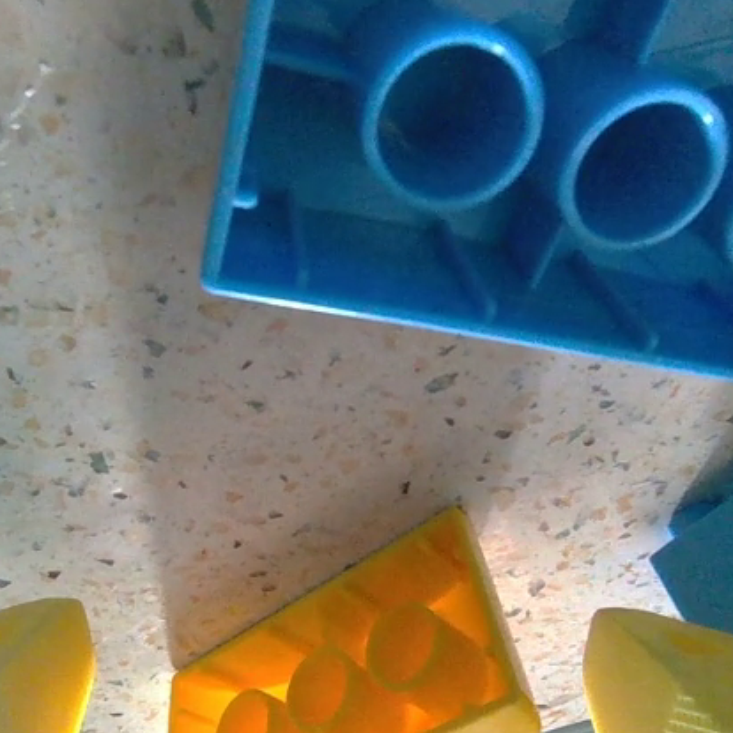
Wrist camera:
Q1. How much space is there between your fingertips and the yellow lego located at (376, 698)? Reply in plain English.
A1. The gap between the jaw tips and the yellow lego located at (376, 698) is about 1.1cm.

